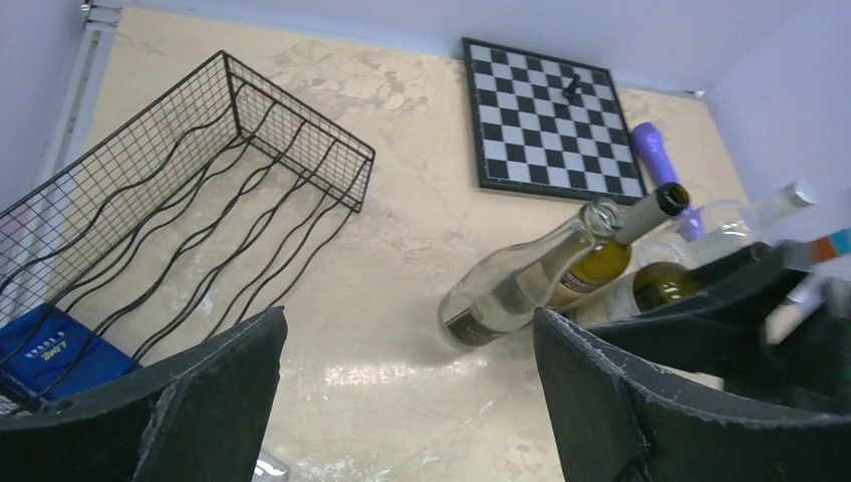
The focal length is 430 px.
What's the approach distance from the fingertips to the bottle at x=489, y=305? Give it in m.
0.161 meters forward.
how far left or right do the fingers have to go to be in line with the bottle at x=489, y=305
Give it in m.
Probably 0.065 meters to the right.
